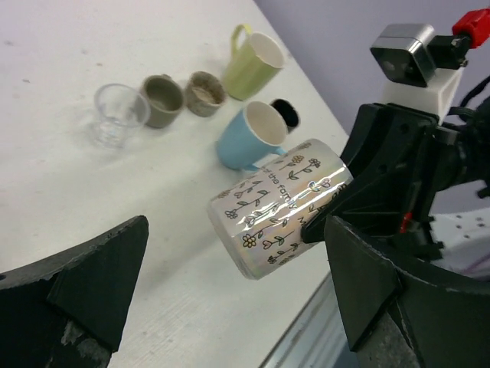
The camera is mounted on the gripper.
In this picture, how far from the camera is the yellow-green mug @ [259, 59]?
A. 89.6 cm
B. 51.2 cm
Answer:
B
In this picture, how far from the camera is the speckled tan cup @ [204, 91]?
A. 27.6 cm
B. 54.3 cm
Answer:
B
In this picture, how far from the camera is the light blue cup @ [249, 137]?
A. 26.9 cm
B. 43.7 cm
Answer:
B
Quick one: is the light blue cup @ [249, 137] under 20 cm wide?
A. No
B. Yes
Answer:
B
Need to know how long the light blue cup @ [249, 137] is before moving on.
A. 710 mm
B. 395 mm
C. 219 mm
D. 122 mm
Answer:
D
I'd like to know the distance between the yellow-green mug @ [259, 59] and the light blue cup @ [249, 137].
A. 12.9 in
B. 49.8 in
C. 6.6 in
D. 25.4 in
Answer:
C
